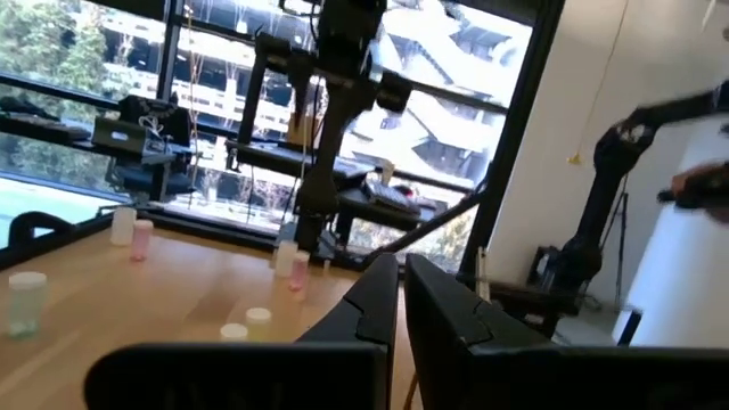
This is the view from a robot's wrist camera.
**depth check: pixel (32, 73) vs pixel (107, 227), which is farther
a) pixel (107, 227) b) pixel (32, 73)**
b

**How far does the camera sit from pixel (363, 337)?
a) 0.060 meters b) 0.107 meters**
a

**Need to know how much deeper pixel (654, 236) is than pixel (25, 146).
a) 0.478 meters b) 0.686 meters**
a

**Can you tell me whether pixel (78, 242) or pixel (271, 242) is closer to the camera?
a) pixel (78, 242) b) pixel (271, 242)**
a

